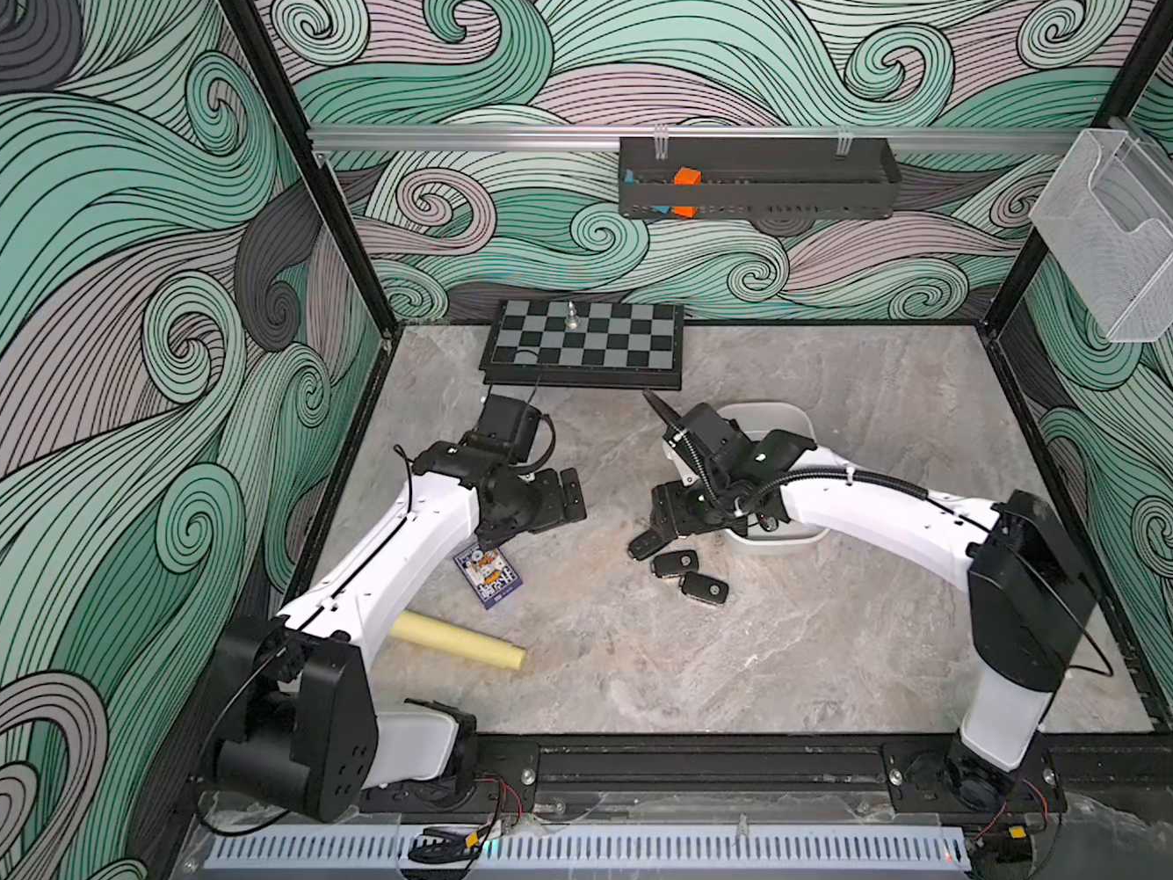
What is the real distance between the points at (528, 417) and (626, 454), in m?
0.357
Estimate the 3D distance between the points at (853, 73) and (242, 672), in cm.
97.3
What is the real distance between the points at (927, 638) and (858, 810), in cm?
23.4
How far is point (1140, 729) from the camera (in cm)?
78.4
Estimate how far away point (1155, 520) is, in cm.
87.9
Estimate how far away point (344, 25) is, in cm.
86.4
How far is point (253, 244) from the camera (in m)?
0.876
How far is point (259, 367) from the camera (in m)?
0.889
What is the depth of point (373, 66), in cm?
90.6
